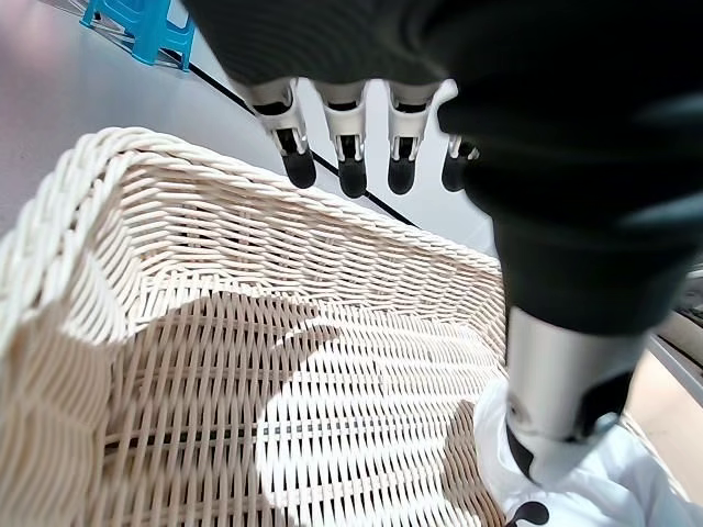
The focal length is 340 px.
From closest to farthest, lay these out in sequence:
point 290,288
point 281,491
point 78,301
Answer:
point 78,301
point 281,491
point 290,288

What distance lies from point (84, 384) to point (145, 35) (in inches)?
61.83

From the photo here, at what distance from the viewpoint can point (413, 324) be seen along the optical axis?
0.293m

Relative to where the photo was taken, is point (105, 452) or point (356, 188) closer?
point (105, 452)

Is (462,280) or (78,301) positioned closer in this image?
(78,301)

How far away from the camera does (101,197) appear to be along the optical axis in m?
0.118

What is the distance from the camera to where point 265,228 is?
202 mm

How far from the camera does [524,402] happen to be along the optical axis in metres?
0.071

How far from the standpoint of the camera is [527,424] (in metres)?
0.074

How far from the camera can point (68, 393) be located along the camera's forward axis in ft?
0.347

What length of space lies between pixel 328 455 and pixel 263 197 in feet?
0.475

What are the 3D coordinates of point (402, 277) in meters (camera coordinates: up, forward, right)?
(0.005, 0.266, 0.034)

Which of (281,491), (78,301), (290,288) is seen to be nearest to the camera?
(78,301)

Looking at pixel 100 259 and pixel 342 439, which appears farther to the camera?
pixel 342 439

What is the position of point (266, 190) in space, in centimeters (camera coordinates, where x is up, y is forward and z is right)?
(5.1, 18.6, -5.0)

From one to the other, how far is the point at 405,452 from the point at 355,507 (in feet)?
0.159

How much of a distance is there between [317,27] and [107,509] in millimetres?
152

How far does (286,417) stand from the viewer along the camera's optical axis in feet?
0.613

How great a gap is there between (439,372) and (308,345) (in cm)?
11.4

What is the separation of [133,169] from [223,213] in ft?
0.158

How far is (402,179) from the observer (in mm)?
170

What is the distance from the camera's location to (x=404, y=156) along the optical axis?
159 millimetres

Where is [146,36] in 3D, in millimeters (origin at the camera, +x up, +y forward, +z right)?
(874, 1209, -751)
